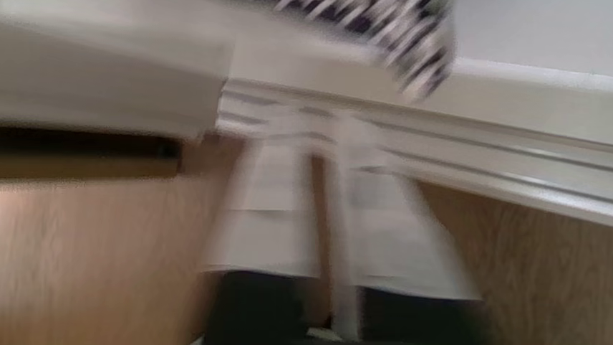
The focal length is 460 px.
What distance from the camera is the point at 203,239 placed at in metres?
0.999

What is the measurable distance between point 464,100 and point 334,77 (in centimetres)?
20.4

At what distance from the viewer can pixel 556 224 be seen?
28.51 inches

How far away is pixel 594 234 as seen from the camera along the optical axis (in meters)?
0.708

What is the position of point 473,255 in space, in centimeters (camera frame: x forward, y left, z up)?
(75.5, -26.1, -12.9)

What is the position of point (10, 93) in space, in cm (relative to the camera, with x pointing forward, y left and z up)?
(49.3, 33.8, 9.0)

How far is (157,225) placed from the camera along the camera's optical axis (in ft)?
3.529

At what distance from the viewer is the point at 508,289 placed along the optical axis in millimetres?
741

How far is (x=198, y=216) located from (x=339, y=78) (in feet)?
1.503

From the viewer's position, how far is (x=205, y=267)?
1012 mm

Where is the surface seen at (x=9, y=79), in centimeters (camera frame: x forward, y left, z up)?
(48.5, 33.4, 10.4)

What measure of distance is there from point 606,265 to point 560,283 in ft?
0.221

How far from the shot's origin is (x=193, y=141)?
0.996 metres

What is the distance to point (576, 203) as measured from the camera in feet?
2.005

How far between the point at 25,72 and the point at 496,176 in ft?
2.015

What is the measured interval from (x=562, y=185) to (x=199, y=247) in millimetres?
701

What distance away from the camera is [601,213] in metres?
0.600

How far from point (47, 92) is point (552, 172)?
64.8 cm
